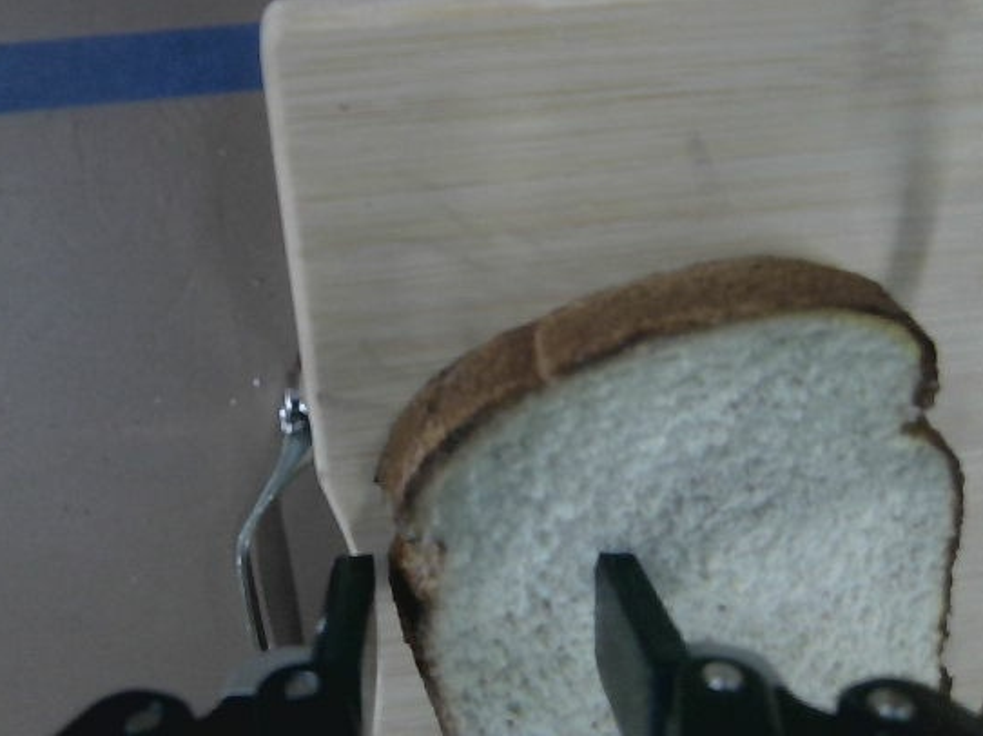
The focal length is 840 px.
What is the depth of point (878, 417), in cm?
13.9
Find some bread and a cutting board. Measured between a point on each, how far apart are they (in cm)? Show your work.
Bread: at (711, 419), depth ≈ 13.6 cm
Cutting board: at (501, 147), depth ≈ 12.3 cm
Difference across the image ≈ 5.5 cm
Depth difference = 13.6 - 12.3 = 1.3 cm
Distance = sqrt(difference across the image^2 + depth difference^2) = sqrt(5.5^2 + 1.3^2) = 5.7 cm
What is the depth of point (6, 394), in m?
0.15
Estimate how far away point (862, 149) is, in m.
0.13
